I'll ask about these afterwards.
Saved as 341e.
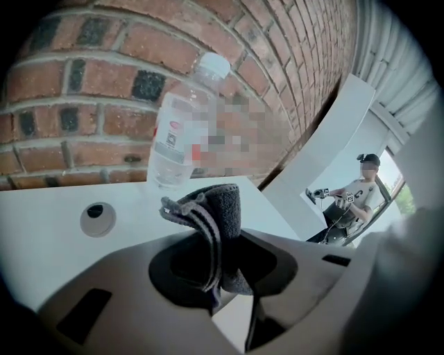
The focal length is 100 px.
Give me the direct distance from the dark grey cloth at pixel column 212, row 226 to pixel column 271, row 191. 932 millimetres
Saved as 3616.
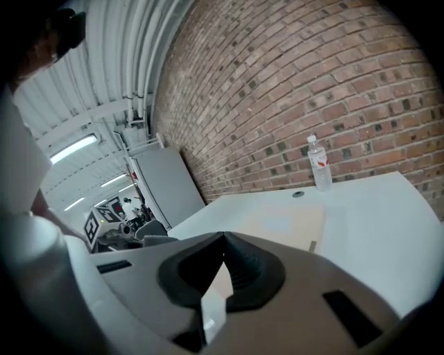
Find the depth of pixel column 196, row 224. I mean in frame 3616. 656 millimetres
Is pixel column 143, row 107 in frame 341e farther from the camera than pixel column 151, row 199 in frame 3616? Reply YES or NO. NO
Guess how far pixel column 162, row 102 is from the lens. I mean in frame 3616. 1165 millimetres
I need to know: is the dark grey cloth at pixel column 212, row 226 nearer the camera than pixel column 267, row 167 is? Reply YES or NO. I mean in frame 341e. YES
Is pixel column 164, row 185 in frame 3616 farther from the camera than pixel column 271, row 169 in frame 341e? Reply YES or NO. YES
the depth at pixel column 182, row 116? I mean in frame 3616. 970 millimetres
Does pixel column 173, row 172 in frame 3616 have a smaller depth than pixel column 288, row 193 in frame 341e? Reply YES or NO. NO
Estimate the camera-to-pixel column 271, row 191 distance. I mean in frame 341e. 884 millimetres
